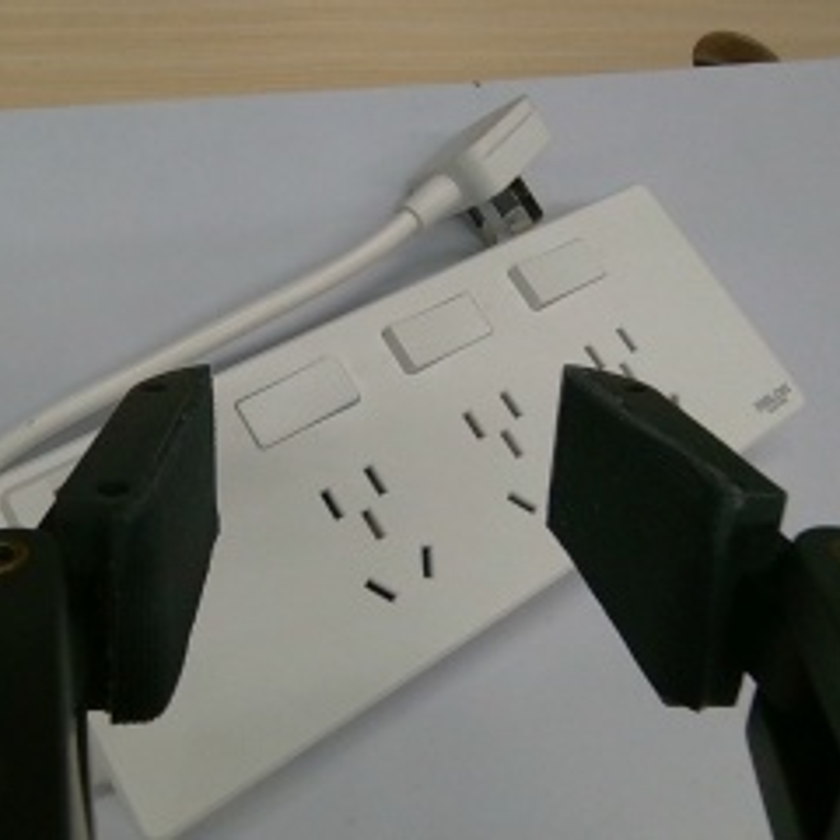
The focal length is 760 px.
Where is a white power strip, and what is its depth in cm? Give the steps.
Position in the image: (383, 421)
Opposite edges: (290, 343), (482, 627)
Size in pixels = √((482 − 290)² + (627 − 343)²) = 343 px
Real size ≈ 8.4 cm
Depth = focal length × real size ÷ size in pixels = 760 × 8.4 ÷ 343 = 18.6 cm
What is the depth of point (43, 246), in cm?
21.7
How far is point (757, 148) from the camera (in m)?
0.289
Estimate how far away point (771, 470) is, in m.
0.236
